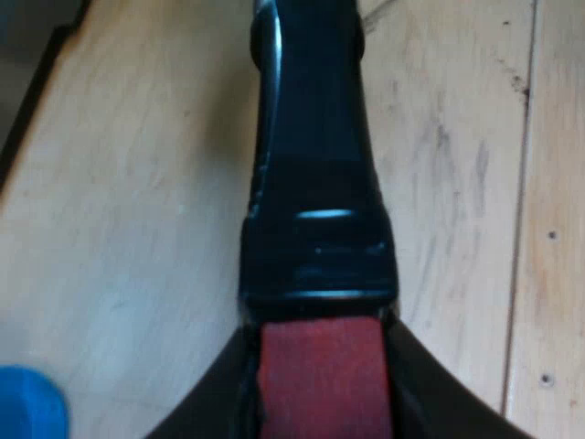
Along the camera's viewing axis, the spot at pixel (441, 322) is 10.1 inches out.
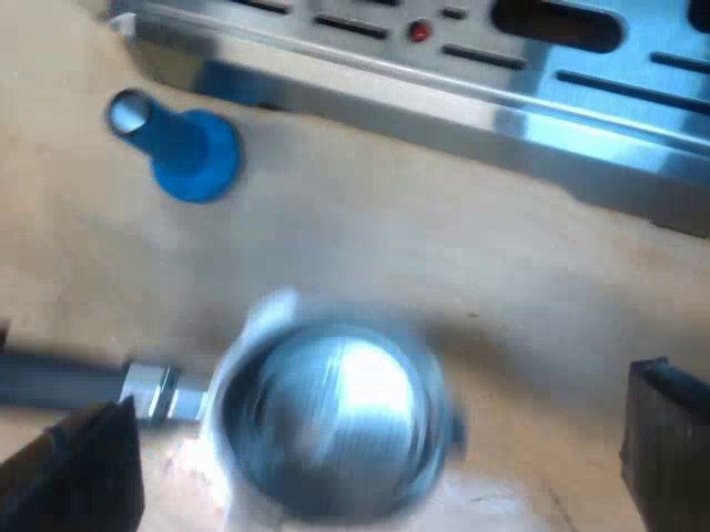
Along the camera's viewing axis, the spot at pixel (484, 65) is 11.2 inches out.
